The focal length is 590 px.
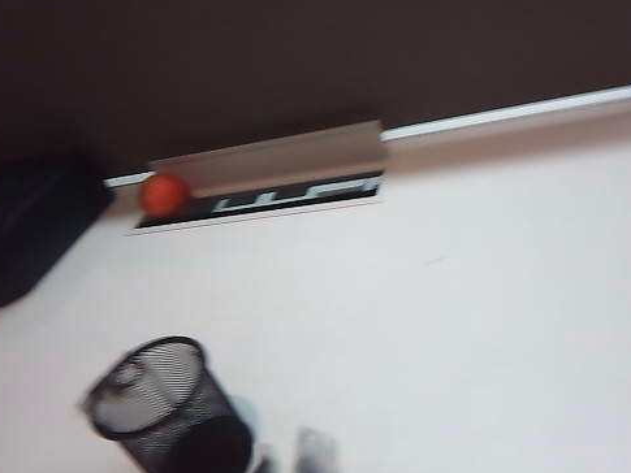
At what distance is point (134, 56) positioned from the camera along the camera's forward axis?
828 mm

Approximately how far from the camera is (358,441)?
0.447 meters

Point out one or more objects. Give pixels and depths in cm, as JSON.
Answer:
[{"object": "table", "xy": [531, 317], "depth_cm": 48.4}, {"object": "orange ball", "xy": [163, 194], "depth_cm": 84.9}, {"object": "black basket", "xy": [168, 422], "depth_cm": 40.4}, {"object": "brown divider", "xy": [350, 30], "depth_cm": 72.1}]

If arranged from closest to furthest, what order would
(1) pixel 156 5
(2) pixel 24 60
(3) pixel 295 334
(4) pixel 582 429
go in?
(4) pixel 582 429
(3) pixel 295 334
(1) pixel 156 5
(2) pixel 24 60

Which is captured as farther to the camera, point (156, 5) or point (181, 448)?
point (156, 5)

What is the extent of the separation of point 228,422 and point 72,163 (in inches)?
24.15

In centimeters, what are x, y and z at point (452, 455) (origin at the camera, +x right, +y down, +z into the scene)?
(9.6, 15.3, 41.1)

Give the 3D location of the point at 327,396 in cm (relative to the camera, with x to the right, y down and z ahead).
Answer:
(1.0, 13.4, 49.2)

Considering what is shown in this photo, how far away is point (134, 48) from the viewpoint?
2.692 feet

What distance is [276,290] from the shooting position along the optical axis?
0.636m

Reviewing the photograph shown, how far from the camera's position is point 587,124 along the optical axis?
692mm

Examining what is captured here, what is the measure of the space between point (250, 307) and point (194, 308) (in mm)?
73

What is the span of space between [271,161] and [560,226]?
41.7 centimetres

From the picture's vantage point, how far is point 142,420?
18.14 inches

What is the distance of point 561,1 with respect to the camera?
2.089 feet

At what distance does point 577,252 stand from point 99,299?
0.552 metres

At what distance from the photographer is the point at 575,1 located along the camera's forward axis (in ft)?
2.077
